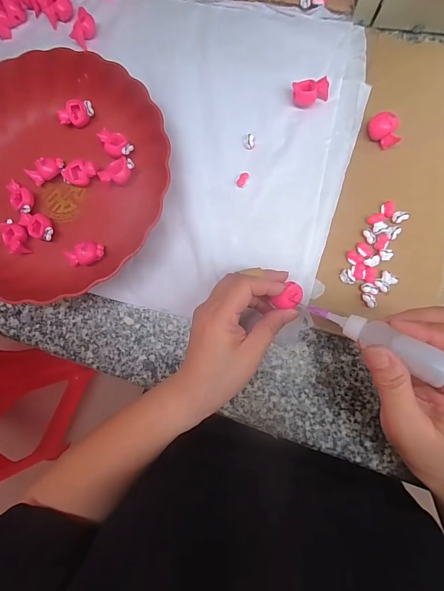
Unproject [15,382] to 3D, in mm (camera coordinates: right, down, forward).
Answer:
(-462, 193, 701)

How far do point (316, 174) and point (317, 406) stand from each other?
216mm

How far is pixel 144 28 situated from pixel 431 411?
44.8 cm

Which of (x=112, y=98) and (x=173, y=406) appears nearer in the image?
(x=173, y=406)

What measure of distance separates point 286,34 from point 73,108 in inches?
9.11

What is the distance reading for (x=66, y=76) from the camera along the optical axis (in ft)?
1.036

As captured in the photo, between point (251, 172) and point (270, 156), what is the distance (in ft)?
0.079

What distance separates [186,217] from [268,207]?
0.080 meters

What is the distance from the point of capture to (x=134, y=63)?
1.114ft

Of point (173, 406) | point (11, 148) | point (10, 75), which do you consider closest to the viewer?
point (173, 406)

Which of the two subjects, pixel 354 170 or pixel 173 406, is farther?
pixel 354 170

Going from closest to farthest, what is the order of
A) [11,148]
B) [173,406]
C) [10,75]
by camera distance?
[173,406] → [10,75] → [11,148]

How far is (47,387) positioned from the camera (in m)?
0.812

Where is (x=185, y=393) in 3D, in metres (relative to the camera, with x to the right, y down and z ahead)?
(-0.030, 0.077, 0.263)

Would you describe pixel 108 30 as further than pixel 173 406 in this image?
Yes

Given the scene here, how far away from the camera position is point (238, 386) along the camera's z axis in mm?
265

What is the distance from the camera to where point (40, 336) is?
33.0 centimetres

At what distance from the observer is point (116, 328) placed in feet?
1.075

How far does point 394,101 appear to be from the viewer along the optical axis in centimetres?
33.1

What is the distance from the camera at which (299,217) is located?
316mm

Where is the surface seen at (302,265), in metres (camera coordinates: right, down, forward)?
(0.072, -0.028, 0.311)

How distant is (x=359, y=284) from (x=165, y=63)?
0.304 meters

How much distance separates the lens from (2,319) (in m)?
0.332
